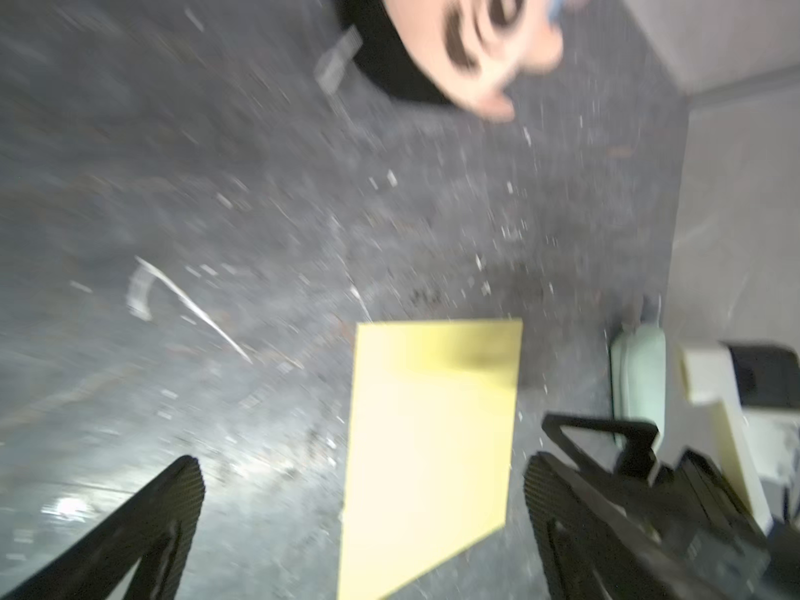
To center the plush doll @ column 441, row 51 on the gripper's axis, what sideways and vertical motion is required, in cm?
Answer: You'd move 4.0 cm right and 11.0 cm up.
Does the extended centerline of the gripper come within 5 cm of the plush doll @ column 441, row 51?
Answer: No.
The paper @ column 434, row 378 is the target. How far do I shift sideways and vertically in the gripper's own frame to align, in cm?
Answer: It's 5.8 cm right and 9.6 cm down in the gripper's frame.
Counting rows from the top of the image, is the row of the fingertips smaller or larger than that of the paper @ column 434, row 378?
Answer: The row number is larger for the fingertips.
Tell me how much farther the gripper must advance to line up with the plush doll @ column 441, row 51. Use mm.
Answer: Around 132 mm to go.
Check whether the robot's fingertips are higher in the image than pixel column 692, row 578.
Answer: Yes.
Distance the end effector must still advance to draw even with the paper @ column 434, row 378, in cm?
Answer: Roughly 14.8 cm.
